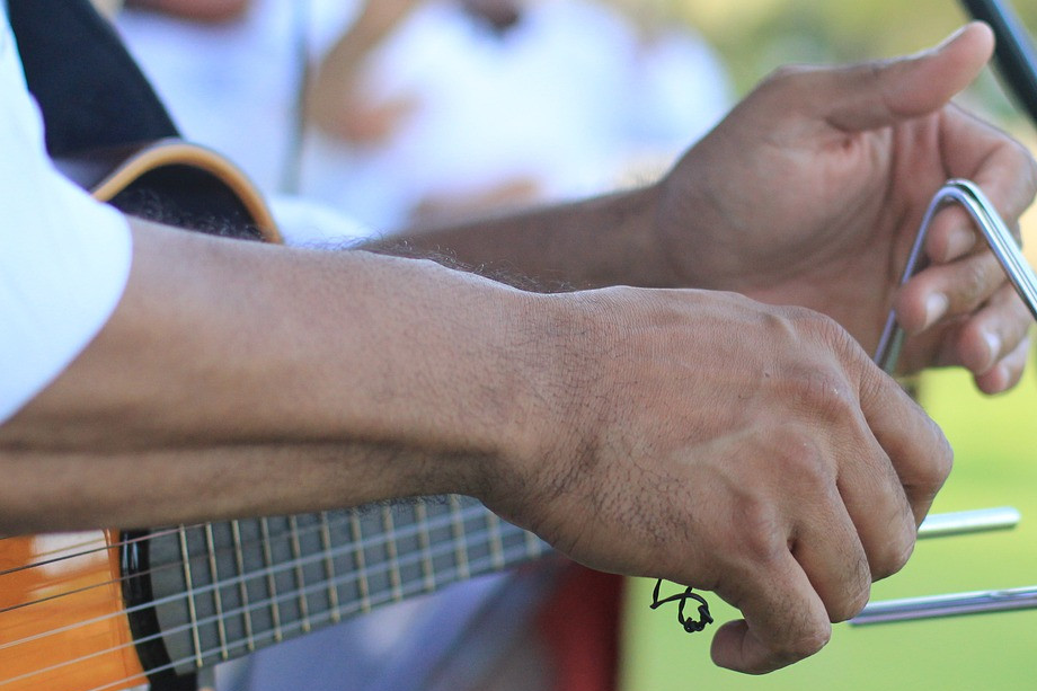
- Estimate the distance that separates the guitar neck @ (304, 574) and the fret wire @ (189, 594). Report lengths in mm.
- approx. 61 millimeters
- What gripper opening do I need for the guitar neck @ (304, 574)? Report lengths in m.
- approx. 0.047 meters
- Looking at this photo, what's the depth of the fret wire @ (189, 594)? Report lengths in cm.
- approx. 83.4 centimeters
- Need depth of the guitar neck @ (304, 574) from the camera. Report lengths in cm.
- approx. 88.4 centimeters
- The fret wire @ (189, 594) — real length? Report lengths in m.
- approx. 0.052 meters
